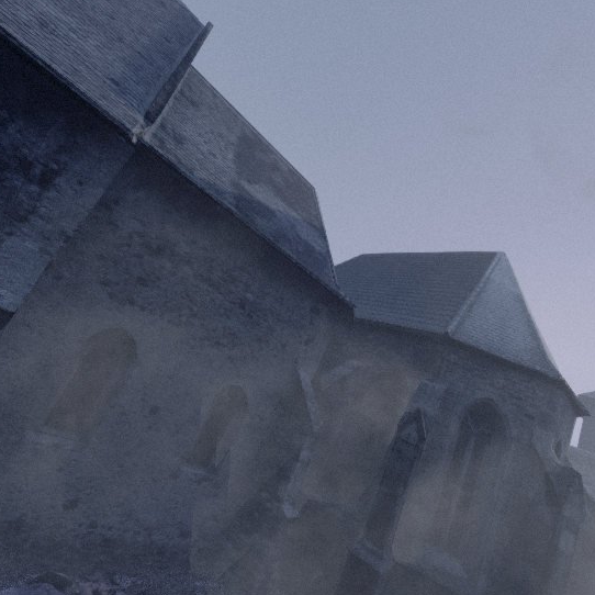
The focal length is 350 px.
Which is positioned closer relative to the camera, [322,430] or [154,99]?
[154,99]

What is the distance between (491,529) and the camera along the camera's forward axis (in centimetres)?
797

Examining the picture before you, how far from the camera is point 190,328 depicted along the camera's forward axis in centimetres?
745

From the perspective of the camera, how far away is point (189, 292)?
24.2 feet

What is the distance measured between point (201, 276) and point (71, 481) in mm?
4312

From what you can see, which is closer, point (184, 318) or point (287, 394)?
point (184, 318)

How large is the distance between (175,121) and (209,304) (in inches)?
165

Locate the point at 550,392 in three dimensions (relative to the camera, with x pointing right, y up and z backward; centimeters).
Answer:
(630, -234, -876)

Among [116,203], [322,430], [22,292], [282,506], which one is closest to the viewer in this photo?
[22,292]

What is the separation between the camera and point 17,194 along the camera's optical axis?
5.27 metres

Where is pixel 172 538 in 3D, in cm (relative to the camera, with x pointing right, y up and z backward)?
(-260, -502, -762)

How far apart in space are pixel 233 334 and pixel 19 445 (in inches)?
160

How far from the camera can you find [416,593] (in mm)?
7638

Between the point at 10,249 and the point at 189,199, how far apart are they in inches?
126

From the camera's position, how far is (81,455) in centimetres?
644

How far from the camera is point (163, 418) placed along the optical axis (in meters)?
7.27

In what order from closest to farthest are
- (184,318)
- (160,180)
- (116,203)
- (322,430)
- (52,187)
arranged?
(52,187), (116,203), (160,180), (184,318), (322,430)

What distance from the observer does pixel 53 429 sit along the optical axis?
249 inches

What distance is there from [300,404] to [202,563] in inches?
157

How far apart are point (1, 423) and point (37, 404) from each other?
50 cm

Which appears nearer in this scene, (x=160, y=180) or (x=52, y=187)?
(x=52, y=187)

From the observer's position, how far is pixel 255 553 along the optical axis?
776 cm

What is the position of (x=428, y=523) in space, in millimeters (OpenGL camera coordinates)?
(3073, -5246, -8406)
